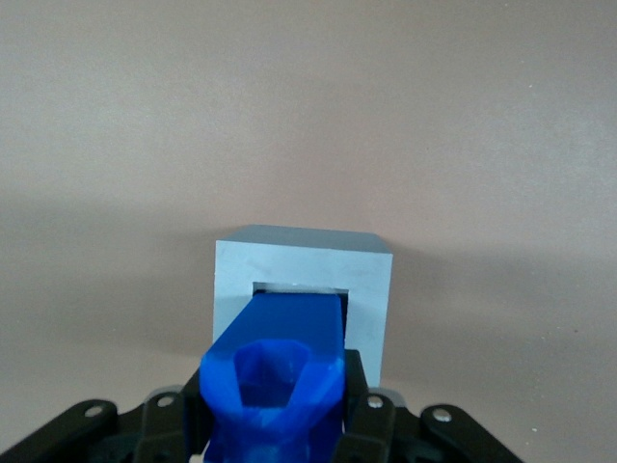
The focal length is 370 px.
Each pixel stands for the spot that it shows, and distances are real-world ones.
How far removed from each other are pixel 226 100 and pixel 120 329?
188mm

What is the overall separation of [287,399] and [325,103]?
0.200 metres

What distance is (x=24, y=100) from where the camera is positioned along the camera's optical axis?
26.0 cm

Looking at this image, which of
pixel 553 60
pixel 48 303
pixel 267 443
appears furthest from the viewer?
pixel 48 303

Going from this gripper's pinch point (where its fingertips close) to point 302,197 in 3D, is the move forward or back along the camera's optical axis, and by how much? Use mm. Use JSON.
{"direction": "forward", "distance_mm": 109}

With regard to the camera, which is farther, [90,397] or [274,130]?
[90,397]

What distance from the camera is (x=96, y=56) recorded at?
0.836ft

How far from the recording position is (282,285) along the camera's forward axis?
0.194 meters

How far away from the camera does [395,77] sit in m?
0.251

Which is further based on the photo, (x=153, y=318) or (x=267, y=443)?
(x=153, y=318)

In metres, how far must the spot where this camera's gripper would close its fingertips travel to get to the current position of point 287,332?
0.027

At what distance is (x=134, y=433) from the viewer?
0.099 meters

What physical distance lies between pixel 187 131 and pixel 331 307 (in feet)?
0.551

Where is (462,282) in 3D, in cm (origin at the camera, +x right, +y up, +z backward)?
(10.8, -3.6, -26.9)

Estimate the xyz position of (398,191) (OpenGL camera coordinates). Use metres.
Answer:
(0.060, 0.029, -0.261)

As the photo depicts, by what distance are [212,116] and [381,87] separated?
118 millimetres

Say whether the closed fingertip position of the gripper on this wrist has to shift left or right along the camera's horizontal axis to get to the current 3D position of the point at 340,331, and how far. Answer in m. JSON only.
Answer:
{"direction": "right", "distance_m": 0.020}

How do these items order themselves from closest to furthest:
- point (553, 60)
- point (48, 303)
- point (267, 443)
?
point (267, 443)
point (553, 60)
point (48, 303)

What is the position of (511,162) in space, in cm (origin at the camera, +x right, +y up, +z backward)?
(13.8, 4.8, -25.7)

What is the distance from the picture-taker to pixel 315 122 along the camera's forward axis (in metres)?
0.257

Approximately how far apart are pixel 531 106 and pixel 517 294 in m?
0.132

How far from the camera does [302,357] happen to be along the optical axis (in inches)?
4.76

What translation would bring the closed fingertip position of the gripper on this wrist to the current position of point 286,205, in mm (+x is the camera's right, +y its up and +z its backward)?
(-9, 72, -110)

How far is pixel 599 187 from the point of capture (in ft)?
0.844

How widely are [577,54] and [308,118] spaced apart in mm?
185

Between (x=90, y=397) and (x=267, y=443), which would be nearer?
(x=267, y=443)

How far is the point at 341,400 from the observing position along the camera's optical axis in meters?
0.114
